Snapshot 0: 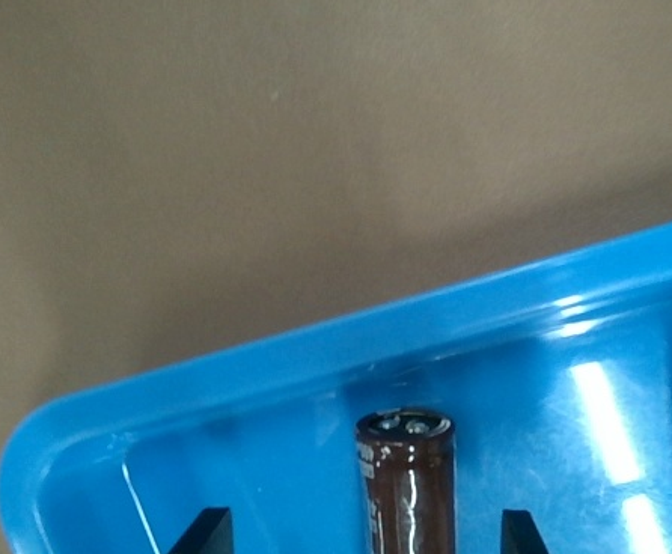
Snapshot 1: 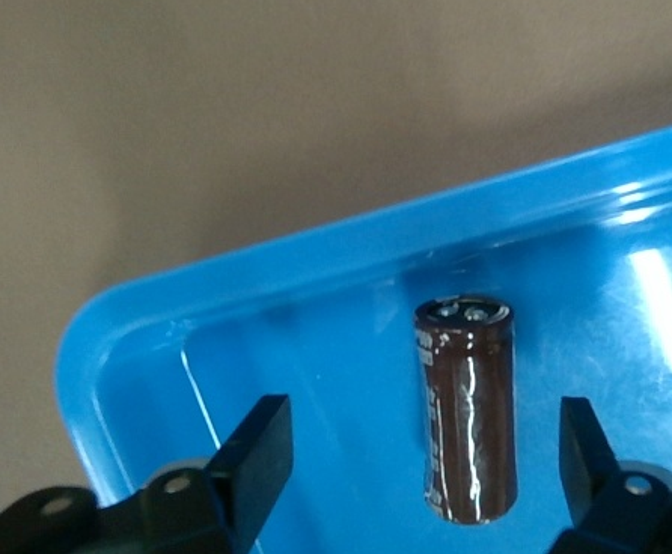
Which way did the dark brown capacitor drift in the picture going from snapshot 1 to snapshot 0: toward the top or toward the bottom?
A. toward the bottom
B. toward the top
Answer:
A. toward the bottom
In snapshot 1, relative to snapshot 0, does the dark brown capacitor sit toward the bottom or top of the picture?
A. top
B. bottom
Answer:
A. top
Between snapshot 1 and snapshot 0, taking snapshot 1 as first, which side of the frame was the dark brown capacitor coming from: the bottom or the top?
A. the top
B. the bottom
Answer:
A. the top
